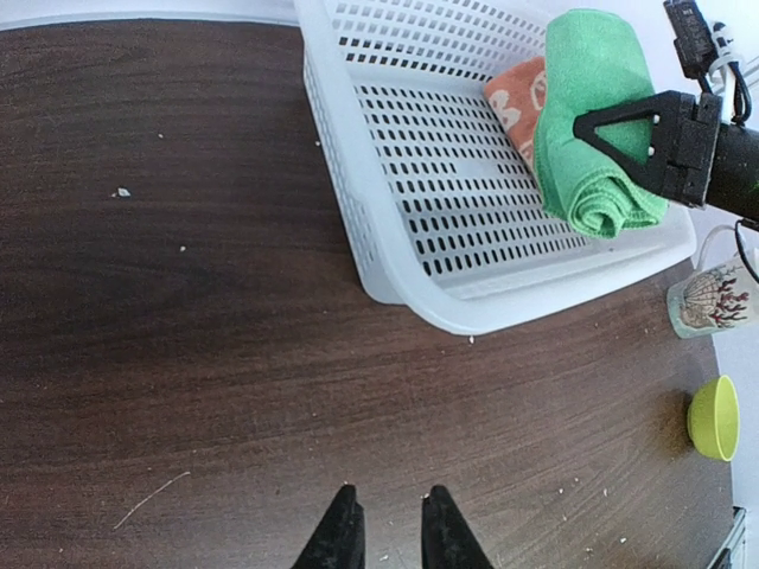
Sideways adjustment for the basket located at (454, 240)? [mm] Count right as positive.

45

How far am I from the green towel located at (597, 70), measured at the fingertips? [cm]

27.6

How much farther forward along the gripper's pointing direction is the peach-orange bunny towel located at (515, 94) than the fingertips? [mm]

314

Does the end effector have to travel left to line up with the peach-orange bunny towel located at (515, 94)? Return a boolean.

False

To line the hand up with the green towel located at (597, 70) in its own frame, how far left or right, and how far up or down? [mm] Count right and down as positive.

(137, -137)

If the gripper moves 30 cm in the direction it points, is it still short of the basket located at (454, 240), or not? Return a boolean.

False

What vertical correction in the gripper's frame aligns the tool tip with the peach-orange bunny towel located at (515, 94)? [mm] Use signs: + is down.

-124

